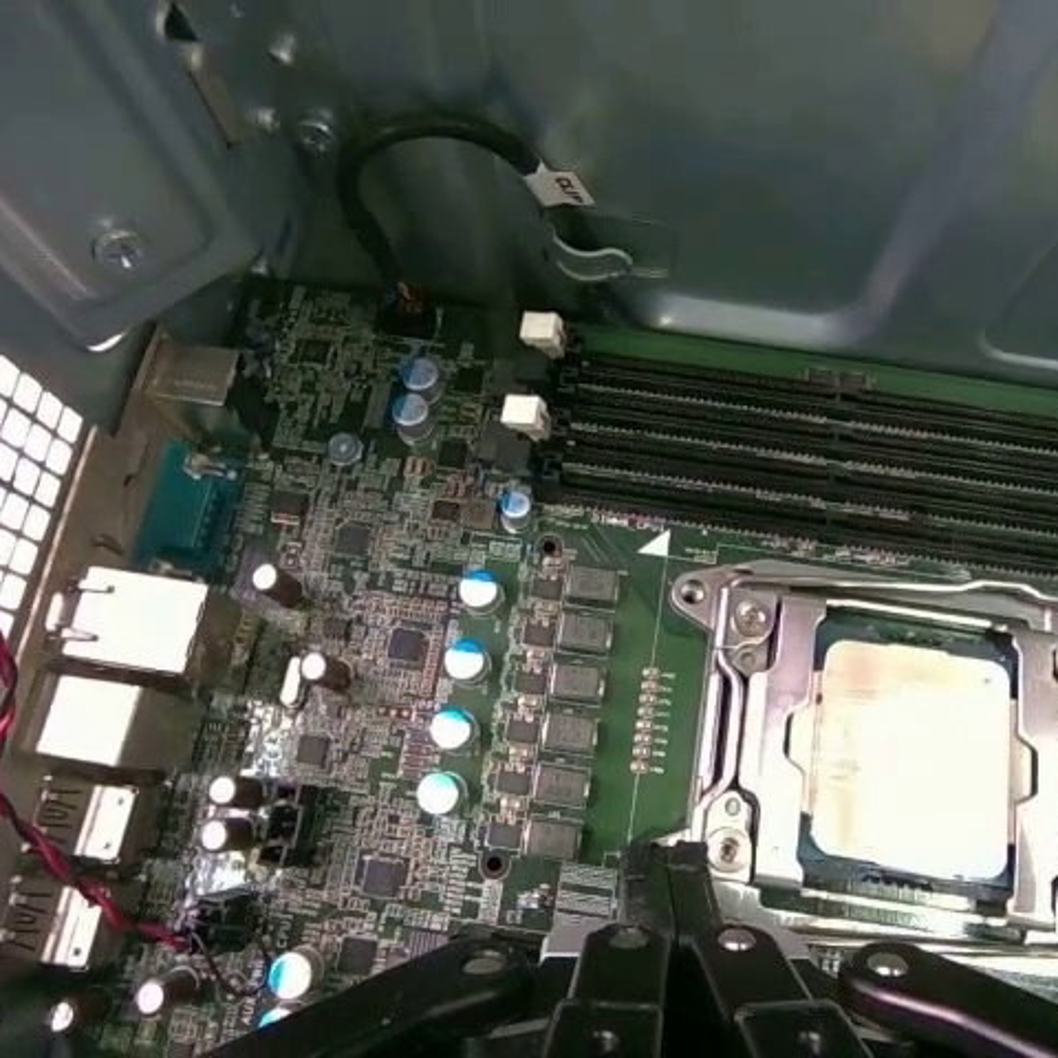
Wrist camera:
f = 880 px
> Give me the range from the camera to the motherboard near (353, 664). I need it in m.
That's 0.185 m.
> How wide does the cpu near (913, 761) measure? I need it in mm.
roughly 45 mm
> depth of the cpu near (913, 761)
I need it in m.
Roughly 0.174 m from the viewpoint.
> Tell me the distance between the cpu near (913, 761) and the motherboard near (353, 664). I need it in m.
I'd say 0.117 m.
